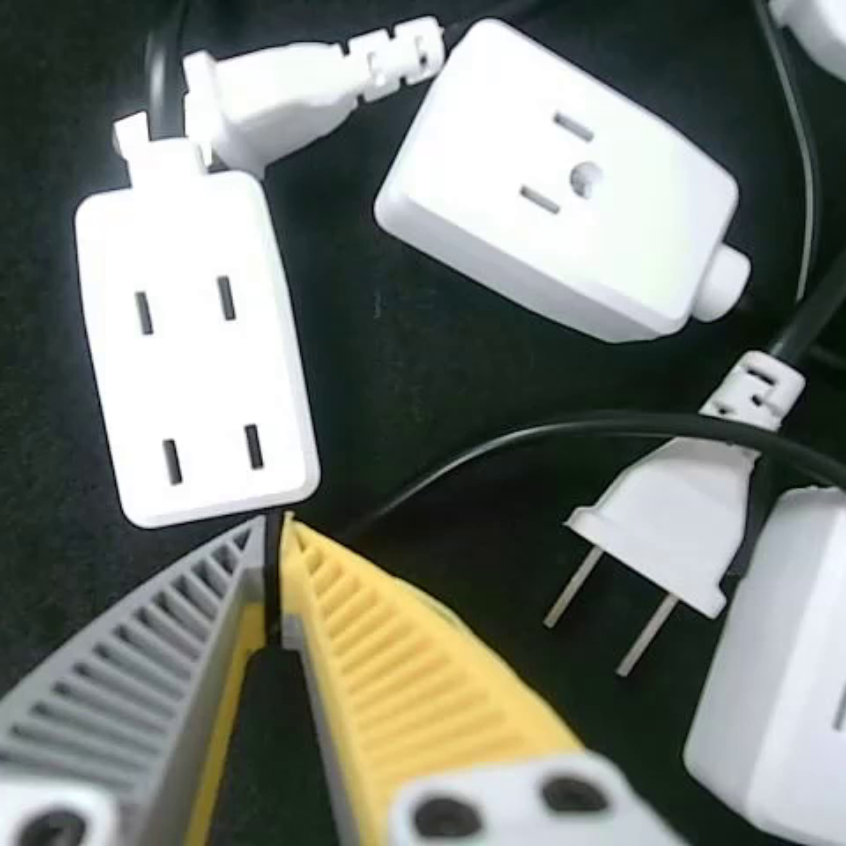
To put the slim white plug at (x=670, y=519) at the image centre by turning the camera, should the camera turn right or left?
Answer:
right
Splitting the picture with one vertical line so the slim white plug and the white outlet socket block at (x=533, y=177) land on different sides, which side gets the white outlet socket block at (x=533, y=177): right or left?
Answer:
left
Cropping away the lower part of the picture bit by bit, which of the white outlet socket block at (x=533, y=177) or the slim white plug is the last to remain?
Answer:
the white outlet socket block
